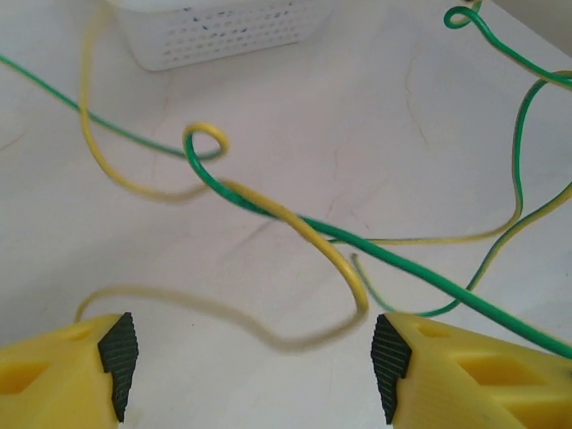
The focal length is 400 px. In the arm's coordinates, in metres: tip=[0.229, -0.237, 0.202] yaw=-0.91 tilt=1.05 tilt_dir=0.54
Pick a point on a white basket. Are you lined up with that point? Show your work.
White basket: at (173, 27)
Where the gripper would land if it went straight down: (197, 406)
Error right in the picture ≈ -0.041 m
Error up in the picture ≈ 0.262 m
Picture right, in the arm's axes = (cos(yaw), sin(yaw)) = (cos(-0.91), sin(-0.91)) = (0.614, -0.790)
Picture up, in the arm's axes = (-sin(yaw), cos(yaw)) = (0.790, 0.614)
Move = error right × picture right + error up × picture up = -0.041 × (0.614, -0.790) + 0.262 × (0.790, 0.614) = (0.182, 0.193) m
Goal = tip + move = (0.229, -0.237) + (0.182, 0.193) = (0.411, -0.044) m
Length of the move = √(0.182² + 0.193²) = 0.265 m
Lined up (within 0.02 m)? 0.265 ≥ 0.02, so no
